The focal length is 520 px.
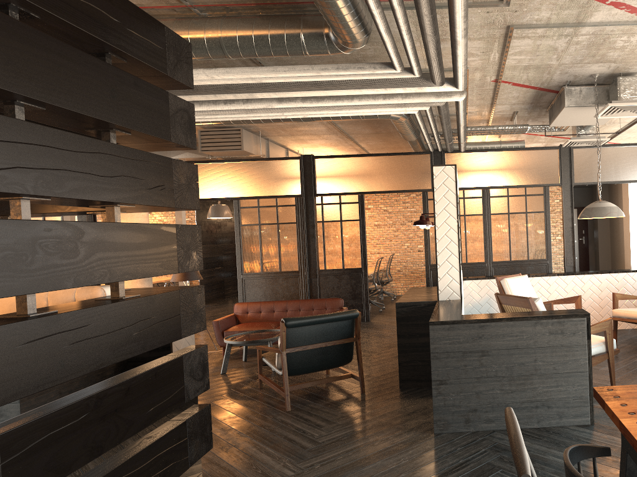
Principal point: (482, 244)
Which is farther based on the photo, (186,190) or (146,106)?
(186,190)

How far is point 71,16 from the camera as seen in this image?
228cm

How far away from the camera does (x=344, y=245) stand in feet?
29.3

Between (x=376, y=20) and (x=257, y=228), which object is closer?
(x=376, y=20)

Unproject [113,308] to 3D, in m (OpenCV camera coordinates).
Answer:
(-1.76, 0.31, 2.47)

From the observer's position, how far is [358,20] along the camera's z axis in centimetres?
316

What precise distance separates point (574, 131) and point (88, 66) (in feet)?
20.6

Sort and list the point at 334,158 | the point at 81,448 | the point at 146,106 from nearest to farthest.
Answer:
the point at 81,448
the point at 146,106
the point at 334,158

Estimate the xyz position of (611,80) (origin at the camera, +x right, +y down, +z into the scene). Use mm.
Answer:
(1447, -1839, 5820)

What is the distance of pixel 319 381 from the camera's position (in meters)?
4.82

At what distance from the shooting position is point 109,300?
260 cm

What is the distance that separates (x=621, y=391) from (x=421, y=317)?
121 inches

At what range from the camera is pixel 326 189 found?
7.86 m

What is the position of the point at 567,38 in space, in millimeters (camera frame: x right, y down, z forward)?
(722, -1776, 4465)

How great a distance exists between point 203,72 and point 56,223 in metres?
2.15

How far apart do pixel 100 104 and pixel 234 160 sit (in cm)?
571

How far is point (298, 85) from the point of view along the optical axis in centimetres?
425

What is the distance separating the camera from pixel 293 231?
8.90 metres

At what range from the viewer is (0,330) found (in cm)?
187

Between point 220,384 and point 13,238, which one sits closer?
point 13,238

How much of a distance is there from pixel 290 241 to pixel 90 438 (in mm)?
6858

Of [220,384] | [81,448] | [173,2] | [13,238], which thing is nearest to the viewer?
[13,238]

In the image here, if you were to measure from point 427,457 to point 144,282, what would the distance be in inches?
225
